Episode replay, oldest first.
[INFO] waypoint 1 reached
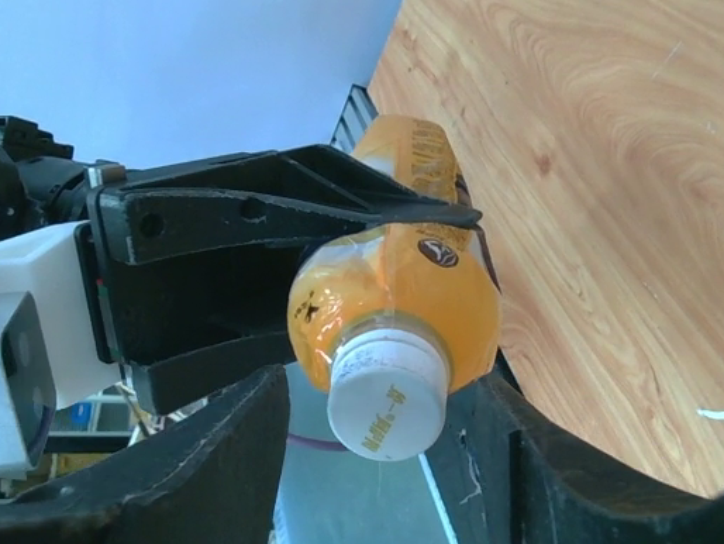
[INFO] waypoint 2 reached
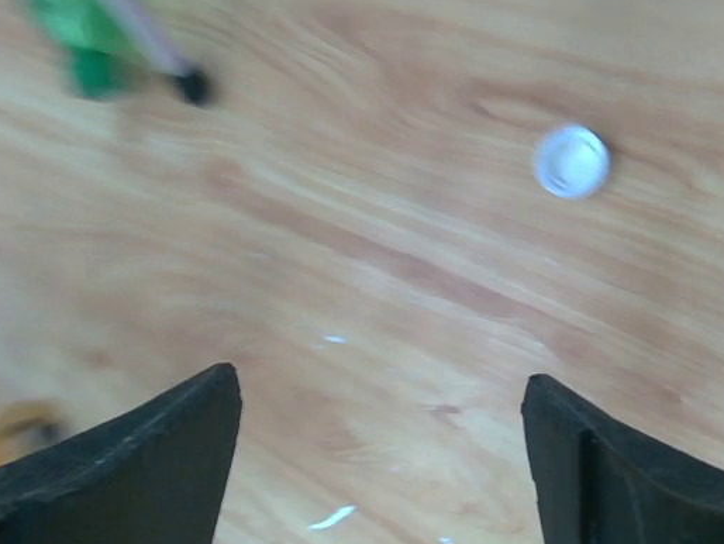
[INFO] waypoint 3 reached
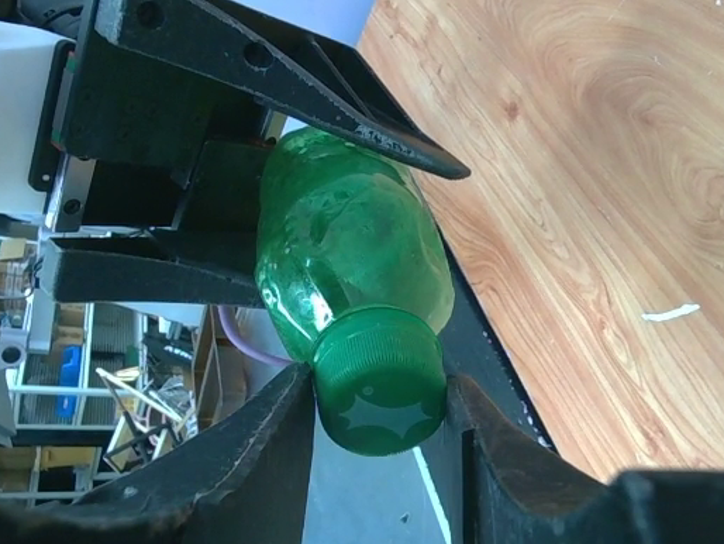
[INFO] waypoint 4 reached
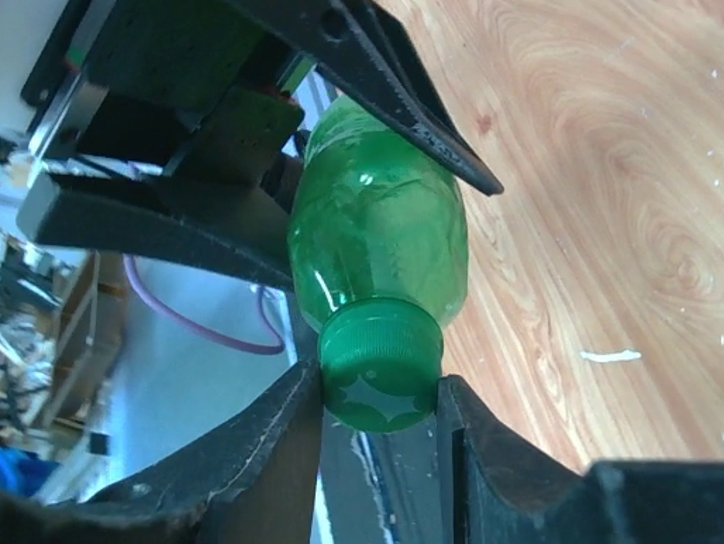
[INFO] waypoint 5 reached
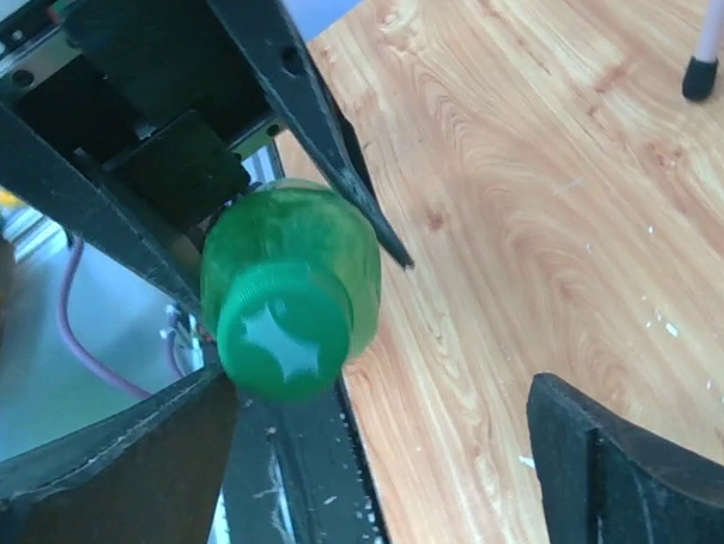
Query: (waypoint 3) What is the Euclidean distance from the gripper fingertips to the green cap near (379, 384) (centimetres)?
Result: approx. 2.1 centimeters
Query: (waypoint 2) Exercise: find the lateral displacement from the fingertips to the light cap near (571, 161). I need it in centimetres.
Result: right by 8.1 centimeters
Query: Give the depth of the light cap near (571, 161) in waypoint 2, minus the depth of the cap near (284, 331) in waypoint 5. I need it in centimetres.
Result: 14.0 centimeters
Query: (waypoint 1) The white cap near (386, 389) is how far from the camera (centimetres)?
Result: approx. 14.6 centimeters
